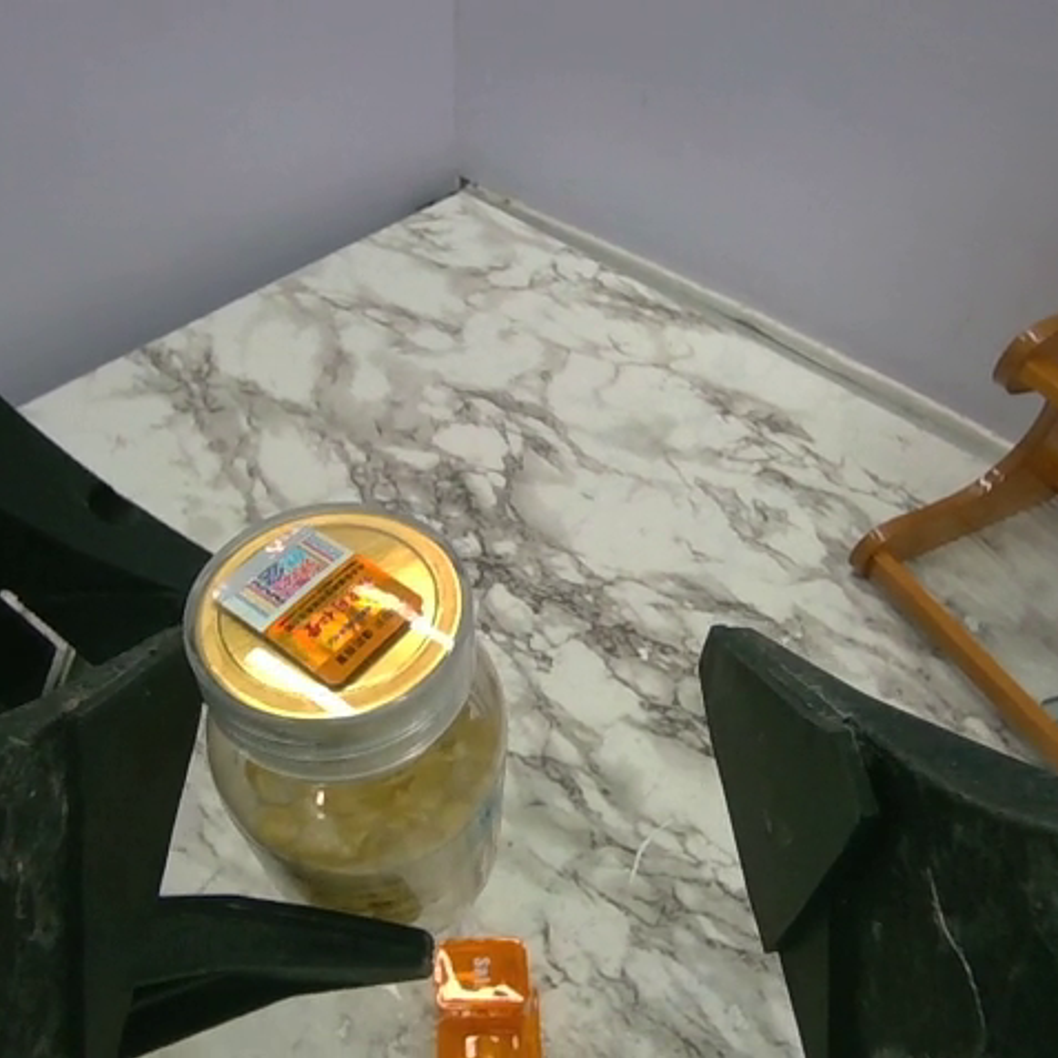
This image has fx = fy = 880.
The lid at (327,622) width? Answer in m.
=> 0.036m.
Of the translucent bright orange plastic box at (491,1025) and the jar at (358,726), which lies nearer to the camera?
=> The jar.
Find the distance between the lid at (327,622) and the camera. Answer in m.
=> 0.116m.
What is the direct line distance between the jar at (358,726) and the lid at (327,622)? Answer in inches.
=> 0.6in.
